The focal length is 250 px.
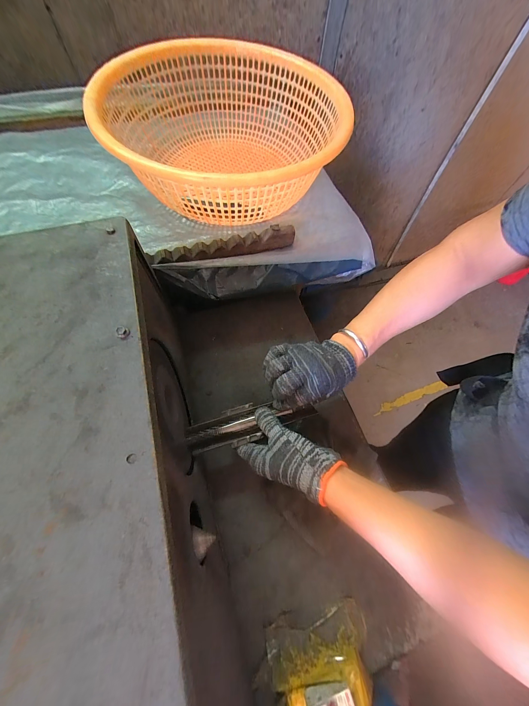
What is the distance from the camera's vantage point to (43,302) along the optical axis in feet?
0.806

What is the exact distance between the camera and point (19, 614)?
147mm

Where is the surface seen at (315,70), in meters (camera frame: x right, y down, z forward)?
(0.091, -0.504, 0.444)

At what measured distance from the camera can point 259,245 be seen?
1.404 feet

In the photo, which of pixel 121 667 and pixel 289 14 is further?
pixel 289 14

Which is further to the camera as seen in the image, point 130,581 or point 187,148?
point 187,148

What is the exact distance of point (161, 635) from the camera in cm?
14.8

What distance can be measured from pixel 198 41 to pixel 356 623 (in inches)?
36.84

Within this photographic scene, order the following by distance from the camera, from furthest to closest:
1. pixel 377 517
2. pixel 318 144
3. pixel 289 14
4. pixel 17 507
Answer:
pixel 289 14 > pixel 318 144 > pixel 377 517 > pixel 17 507

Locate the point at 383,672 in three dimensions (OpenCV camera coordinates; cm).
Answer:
(13.9, 37.5, 29.3)

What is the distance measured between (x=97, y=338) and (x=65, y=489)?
125 mm

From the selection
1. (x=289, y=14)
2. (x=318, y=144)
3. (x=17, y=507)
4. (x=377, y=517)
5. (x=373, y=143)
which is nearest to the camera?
(x=17, y=507)

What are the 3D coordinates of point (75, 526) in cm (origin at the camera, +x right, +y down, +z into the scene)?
(-12.8, 11.7, 16.8)

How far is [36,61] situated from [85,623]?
912 millimetres

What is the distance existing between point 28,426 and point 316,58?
0.988 meters

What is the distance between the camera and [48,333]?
9.09 inches

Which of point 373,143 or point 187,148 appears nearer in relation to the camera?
point 187,148

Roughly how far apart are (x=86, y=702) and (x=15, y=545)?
0.313 ft

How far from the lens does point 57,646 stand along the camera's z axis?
0.142 m

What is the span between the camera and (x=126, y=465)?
7.38 inches

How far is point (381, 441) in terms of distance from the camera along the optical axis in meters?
1.200

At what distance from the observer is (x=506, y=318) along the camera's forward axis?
51.25 inches

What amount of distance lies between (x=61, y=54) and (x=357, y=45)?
0.710m
